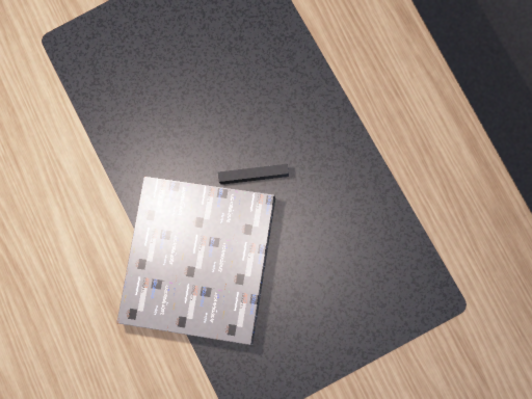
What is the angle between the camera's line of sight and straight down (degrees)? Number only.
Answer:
11
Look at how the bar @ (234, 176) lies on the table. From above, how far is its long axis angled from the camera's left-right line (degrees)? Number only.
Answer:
6
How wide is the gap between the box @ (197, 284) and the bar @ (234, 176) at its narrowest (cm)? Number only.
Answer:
1
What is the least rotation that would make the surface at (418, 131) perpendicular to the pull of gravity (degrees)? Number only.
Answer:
0
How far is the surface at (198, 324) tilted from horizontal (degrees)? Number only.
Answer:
0
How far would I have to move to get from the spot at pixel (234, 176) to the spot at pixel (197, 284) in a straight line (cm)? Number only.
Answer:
16
